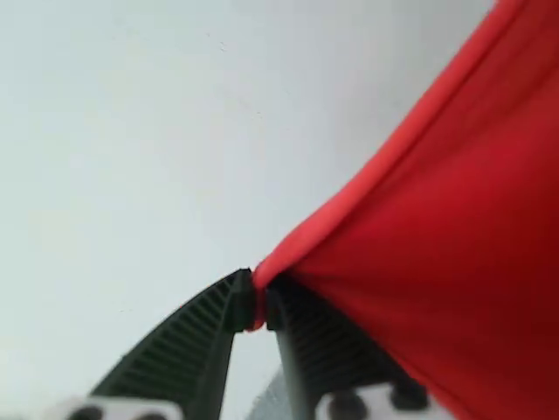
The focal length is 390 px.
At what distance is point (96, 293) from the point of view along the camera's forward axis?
34.6 centimetres

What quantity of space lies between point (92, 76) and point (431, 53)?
250mm

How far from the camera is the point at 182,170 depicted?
0.307 meters

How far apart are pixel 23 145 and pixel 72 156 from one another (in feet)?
0.104

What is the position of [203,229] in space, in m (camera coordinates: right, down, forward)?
(-0.064, 0.016, 0.337)

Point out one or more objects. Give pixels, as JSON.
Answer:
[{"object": "red shirt", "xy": [438, 262]}]

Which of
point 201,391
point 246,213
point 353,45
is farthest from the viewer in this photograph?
point 246,213

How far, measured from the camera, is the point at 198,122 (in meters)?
0.292

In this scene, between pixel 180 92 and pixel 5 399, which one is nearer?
pixel 180 92

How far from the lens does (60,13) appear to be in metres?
0.241

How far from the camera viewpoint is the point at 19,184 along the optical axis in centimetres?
28.6

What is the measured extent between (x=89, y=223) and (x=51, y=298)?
0.083m

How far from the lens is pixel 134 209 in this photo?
31.5 centimetres

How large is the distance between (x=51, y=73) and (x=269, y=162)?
0.530ft

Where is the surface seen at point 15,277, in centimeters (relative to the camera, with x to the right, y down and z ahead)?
(-21.4, 5.5, 32.2)

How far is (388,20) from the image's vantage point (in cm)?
29.1

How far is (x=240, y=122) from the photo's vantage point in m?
0.299

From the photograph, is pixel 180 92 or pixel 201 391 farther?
pixel 180 92
